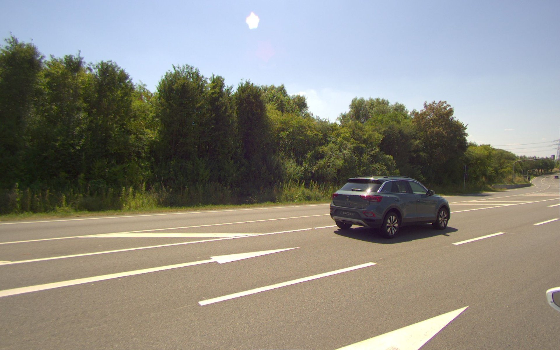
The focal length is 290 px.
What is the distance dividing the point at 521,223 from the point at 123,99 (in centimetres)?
1831

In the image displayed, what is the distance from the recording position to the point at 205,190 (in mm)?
16605

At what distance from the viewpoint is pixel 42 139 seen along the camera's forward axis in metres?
13.5

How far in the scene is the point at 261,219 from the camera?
32.2 feet

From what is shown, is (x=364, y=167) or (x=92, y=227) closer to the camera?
(x=92, y=227)

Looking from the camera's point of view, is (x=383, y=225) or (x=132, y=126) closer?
(x=383, y=225)

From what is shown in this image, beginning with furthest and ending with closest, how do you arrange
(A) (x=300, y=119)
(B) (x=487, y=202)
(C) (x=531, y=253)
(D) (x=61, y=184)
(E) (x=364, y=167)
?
(E) (x=364, y=167) → (A) (x=300, y=119) → (B) (x=487, y=202) → (D) (x=61, y=184) → (C) (x=531, y=253)

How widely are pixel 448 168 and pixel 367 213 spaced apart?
3802 centimetres

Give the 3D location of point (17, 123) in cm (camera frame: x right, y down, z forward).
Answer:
(-1199, -232, 1303)

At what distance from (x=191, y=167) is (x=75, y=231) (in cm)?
1010

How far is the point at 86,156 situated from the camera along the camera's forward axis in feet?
45.7

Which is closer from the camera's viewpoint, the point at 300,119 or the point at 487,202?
the point at 487,202

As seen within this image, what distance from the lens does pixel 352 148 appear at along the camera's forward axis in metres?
29.4

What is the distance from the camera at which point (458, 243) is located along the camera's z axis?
21.9 ft

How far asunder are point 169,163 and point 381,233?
13294 millimetres

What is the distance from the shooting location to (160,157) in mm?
16691

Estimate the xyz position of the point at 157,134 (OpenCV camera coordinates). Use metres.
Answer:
(-7.08, -2.35, 16.23)

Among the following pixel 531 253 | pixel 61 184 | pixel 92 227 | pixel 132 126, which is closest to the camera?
pixel 531 253

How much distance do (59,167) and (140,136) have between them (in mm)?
5211

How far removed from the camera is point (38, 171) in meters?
12.9

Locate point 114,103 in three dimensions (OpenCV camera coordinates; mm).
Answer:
(-8873, -3744, 15176)

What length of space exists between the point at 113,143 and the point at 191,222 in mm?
8872

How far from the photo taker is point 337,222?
6.47 metres
